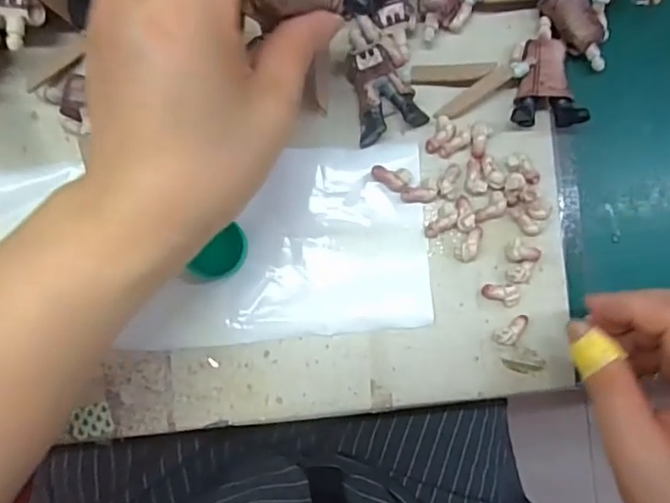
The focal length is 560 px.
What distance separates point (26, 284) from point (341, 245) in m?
0.144

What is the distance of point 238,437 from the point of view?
1.517ft

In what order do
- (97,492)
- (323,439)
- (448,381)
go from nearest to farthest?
(448,381) → (97,492) → (323,439)

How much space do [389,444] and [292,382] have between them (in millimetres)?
182

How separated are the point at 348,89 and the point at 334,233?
7.8cm

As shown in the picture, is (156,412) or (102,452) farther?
(102,452)

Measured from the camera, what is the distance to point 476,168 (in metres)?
0.293

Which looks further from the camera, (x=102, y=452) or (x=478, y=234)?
(x=102, y=452)

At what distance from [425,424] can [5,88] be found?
0.350 m

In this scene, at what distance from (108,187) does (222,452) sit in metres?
0.317

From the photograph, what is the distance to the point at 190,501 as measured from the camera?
1.426 ft

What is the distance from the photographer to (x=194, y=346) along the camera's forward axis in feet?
0.964

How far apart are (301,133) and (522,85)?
0.393 ft

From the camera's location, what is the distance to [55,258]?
0.202m

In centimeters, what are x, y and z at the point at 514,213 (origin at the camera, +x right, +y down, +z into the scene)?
(9.6, -2.0, 29.0)

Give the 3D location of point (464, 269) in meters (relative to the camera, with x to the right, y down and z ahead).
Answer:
(0.070, 0.010, 0.295)

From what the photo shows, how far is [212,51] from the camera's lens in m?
0.183

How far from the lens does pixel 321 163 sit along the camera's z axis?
297mm

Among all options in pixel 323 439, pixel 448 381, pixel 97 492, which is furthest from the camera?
pixel 323 439

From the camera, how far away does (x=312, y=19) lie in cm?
22.6

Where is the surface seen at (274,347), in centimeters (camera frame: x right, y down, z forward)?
(-3.0, 5.0, 29.4)

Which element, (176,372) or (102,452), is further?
(102,452)

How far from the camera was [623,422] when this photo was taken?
224 millimetres
